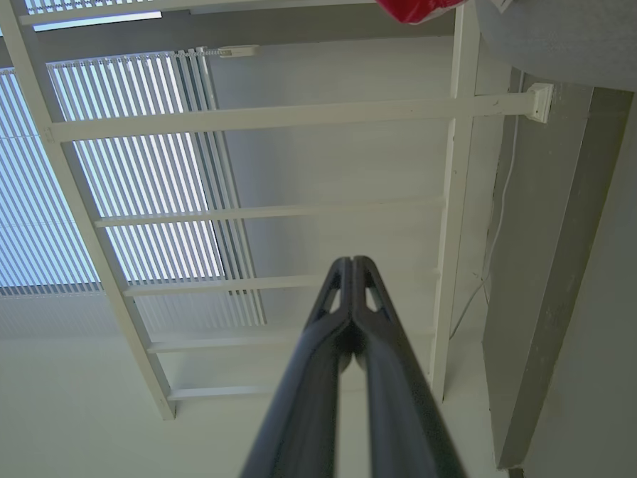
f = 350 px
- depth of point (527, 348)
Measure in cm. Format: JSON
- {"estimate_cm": 77.9}
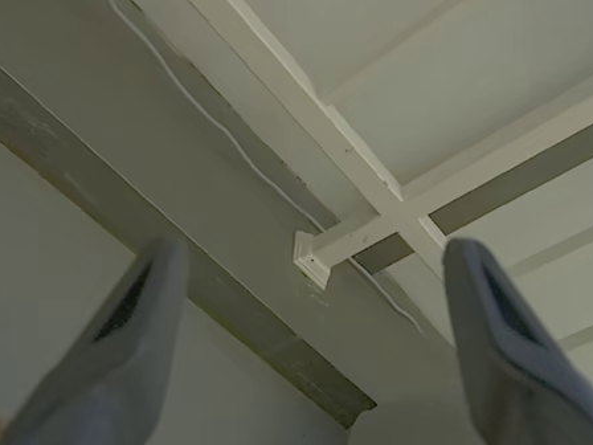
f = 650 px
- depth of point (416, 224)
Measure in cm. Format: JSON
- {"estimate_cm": 89.9}
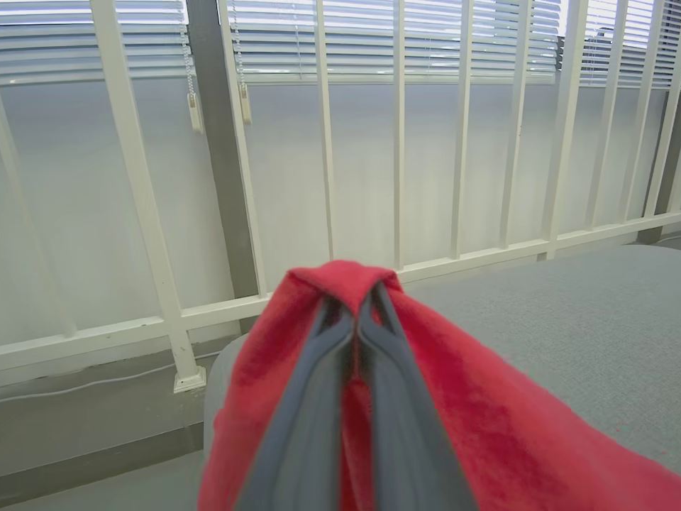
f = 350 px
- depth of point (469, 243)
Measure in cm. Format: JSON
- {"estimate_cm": 117.6}
